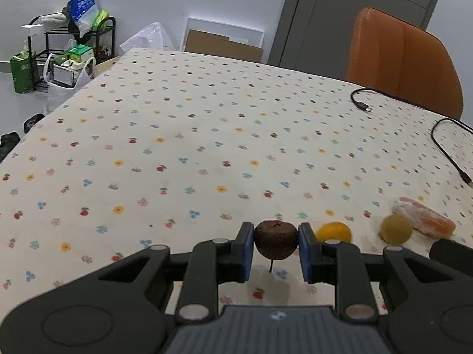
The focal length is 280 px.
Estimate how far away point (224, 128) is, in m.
0.284
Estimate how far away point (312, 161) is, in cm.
28.0
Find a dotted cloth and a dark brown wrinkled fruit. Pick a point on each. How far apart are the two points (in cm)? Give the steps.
Dotted cloth: at (175, 147), depth ≈ 24.1 cm
Dark brown wrinkled fruit: at (275, 237), depth ≈ 13.2 cm
Gap across the image ≈ 10.2 cm
Depth gap = 24.1 − 13.2 = 10.9 cm
Total distance = √(gap across the image² + depth gap²) = √(10.2² + 10.9²) = 14.9 cm
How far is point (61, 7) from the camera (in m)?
1.236
